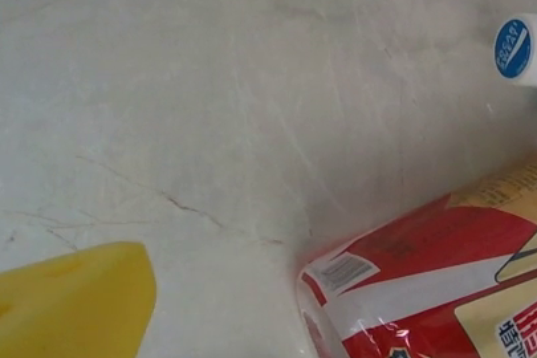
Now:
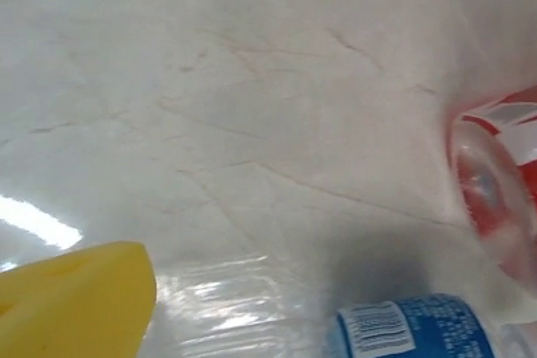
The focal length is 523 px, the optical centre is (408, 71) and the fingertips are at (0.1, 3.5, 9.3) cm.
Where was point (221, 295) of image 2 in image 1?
out of view
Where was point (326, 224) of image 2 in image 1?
out of view
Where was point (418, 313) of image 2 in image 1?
out of view
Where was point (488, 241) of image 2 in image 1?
out of view
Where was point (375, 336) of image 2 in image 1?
out of view
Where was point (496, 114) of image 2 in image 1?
[330, 275]
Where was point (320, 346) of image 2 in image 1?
out of view
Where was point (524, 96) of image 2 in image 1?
[363, 246]
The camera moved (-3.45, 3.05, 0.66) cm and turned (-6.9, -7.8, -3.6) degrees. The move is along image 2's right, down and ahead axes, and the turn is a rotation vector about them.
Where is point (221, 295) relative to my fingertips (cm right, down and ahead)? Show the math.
In image 1: out of view, so can't triangulate
Depth: about 18.4 cm
Right of the camera = (x - centre x) * depth / focal length = (221 - 408) * 18.4 / 523 = -6.6 cm
Down from the camera = (y - centre y) * depth / focal length = (295 - 71) * 18.4 / 523 = 7.9 cm
Offset = (right, down, depth) - fingertips = (-6.6, 7.9, 18.4) - (0.1, 3.5, 9.3) = (-6.7, 4.4, 9.1) cm
Between the fingers? no
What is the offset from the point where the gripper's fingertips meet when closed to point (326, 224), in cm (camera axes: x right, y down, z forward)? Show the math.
In image 1: out of view, so can't triangulate
Depth: about 19.4 cm
Right of the camera = (x - centre x) * depth / focal length = (326 - 408) * 19.4 / 523 = -3.0 cm
Down from the camera = (y - centre y) * depth / focal length = (224 - 71) * 19.4 / 523 = 5.7 cm
Offset = (right, down, depth) - fingertips = (-3.0, 5.7, 19.4) - (0.1, 3.5, 9.3) = (-3.1, 2.2, 10.1) cm
Between the fingers? no
